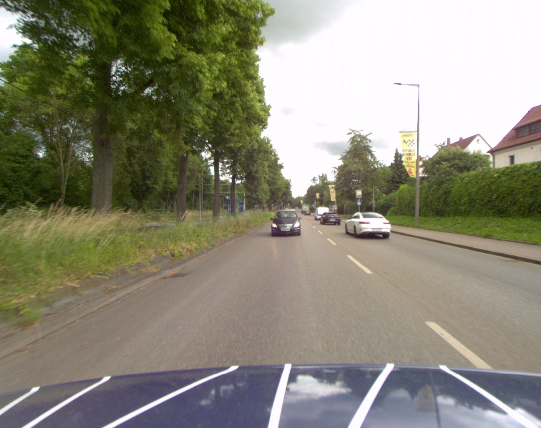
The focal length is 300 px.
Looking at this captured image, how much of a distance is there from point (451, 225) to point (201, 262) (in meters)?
16.5

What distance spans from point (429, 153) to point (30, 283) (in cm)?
3236

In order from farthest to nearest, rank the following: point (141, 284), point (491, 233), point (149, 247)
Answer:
point (491, 233), point (149, 247), point (141, 284)

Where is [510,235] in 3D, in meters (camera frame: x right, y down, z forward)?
(10.95, 0.98, 13.01)

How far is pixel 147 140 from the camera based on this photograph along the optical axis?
10068 mm

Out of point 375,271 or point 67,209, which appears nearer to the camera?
point 375,271

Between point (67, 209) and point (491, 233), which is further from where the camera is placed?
point (67, 209)

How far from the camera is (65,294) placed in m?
5.31

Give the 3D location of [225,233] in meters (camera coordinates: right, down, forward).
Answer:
(-2.37, 1.05, 16.79)

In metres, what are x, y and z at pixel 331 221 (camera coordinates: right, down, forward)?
(6.09, 0.74, 29.13)

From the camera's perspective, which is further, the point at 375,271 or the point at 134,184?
the point at 134,184

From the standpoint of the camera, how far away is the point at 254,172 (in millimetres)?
27925

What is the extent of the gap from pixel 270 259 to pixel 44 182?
77.5 feet

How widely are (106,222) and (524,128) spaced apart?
37026 mm

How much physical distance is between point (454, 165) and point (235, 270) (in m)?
21.1

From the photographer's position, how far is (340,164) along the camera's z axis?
46.6 m

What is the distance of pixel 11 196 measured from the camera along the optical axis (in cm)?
2294

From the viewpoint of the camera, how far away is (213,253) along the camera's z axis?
12235mm

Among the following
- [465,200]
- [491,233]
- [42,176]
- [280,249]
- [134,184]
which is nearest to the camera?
[280,249]

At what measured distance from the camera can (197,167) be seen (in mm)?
55783

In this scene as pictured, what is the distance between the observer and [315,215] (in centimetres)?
4788

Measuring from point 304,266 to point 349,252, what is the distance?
3.19 metres

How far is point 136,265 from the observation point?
24.4ft
